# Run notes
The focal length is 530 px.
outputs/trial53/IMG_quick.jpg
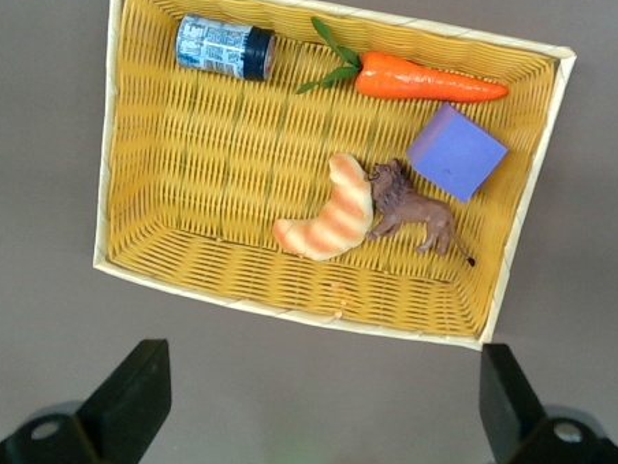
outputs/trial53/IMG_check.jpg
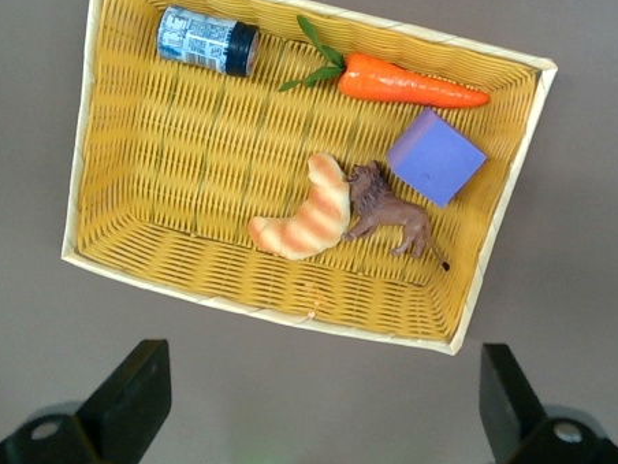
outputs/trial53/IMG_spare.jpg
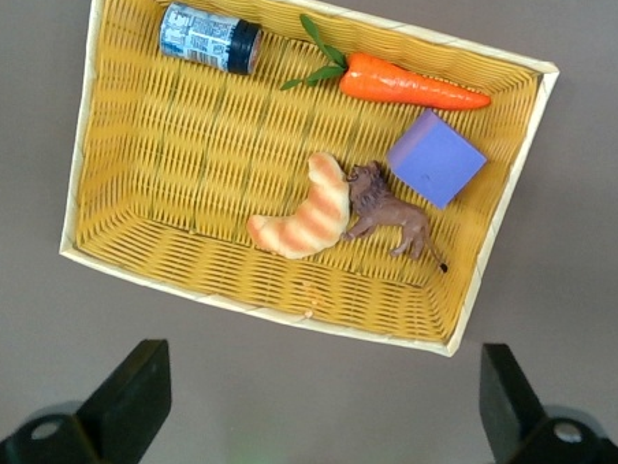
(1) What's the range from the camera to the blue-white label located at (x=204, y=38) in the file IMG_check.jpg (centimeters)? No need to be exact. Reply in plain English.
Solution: In camera coordinates, the blue-white label located at (x=204, y=38) in the file IMG_check.jpg has a depth of 45 cm.
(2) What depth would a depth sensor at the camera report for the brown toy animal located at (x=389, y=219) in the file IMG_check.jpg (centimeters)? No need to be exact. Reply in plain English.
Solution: Seen from the camera, the brown toy animal located at (x=389, y=219) in the file IMG_check.jpg lies at a depth of 51 cm.
